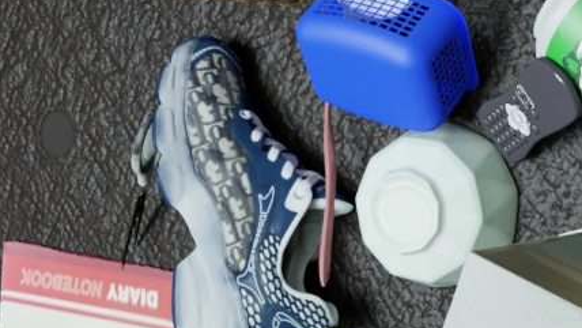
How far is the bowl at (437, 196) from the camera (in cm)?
86.0
